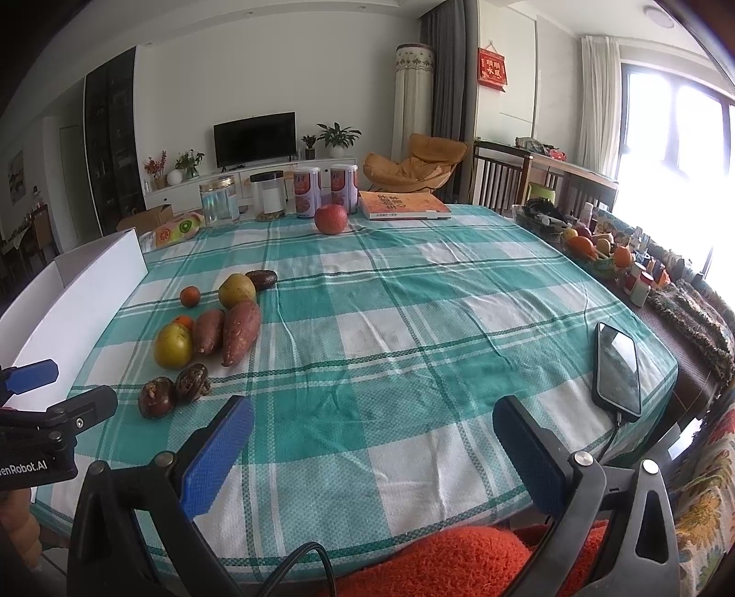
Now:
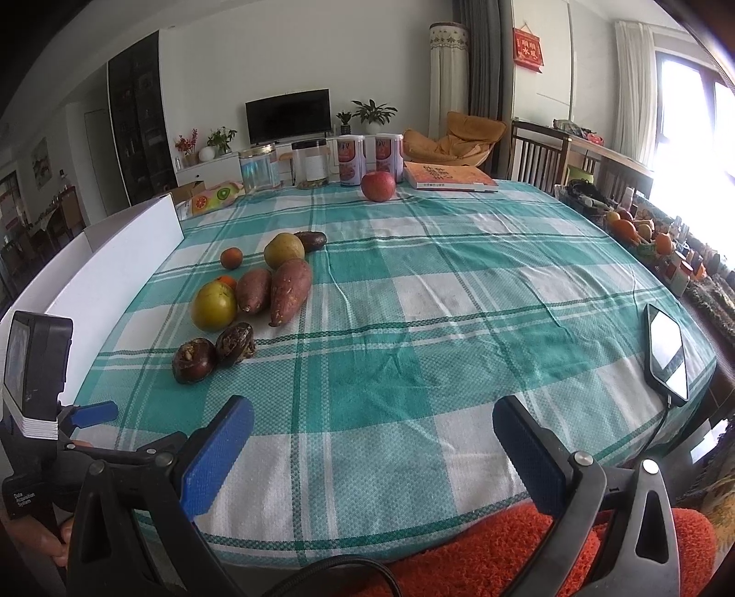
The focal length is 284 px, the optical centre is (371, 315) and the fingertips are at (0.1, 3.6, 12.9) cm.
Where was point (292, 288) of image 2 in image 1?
[241, 331]
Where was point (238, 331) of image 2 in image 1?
[193, 372]
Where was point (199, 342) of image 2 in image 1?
[161, 381]
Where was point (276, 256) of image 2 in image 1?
[228, 297]
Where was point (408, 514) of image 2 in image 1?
[345, 535]
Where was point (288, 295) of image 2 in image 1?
[238, 337]
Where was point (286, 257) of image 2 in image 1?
[237, 299]
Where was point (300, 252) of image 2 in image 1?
[251, 293]
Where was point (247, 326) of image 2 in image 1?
[202, 367]
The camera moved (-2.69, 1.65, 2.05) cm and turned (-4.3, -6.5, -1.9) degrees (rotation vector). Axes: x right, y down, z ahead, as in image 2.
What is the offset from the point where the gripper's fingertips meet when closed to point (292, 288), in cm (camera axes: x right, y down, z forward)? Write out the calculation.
Match in image 1: (241, 331)
Lens distortion: small
Without the rotation = (241, 331) rotated by (4.3, 6.5, 1.9) degrees = (278, 306)
Disparity in y = 306 − 288 = 18 px
Pixels from centre = 306 − 315 = -9 px
Depth = (focal length × move down − pixels from centre × move ahead) / disparity = (284 × 1.65 − (-9) × 2.05) / 18 = (468.6 − (-18.45)) / 18 = 487.05 / 18 = 27.1 cm
Right of the camera ≈ -7.8 cm
Down from the camera ≈ -2.7 cm
From the fingertips = (right, down, depth) − fingertips = (-7.8, -2.7, 27.1) − (0.1, 3.6, 12.9) = (-7.9, -6.3, 14.2) cm
Between the fingers? no
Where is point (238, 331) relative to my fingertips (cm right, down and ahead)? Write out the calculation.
Match in image 1: (193, 372)
Lens distortion: too large to triangulate
Depth by eye ≈ 21.7 cm
Right of the camera ≈ -11.1 cm
Down from the camera ≈ 1.3 cm
From the fingertips = (right, down, depth) − fingertips = (-11.1, 1.3, 21.7) − (0.1, 3.6, 12.9) = (-11.2, -2.3, 8.8) cm
Between the fingers? no
